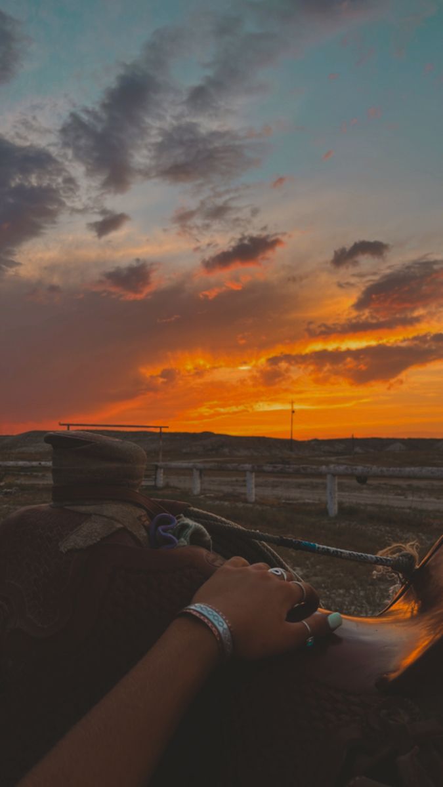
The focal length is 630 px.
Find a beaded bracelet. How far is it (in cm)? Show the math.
Pixel: (214, 625)
Edge pixels: (194, 603), (232, 650)
Apparent size = √((232 − 194)² + (650 − 603)²) = 60 px
Real size ≈ 5.8 cm
Depth = focal length × real size / apparent size = 630 × 5.8 / 60 = 60.9 cm
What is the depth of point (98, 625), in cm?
69.9
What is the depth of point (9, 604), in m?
0.776
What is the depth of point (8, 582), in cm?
79.4
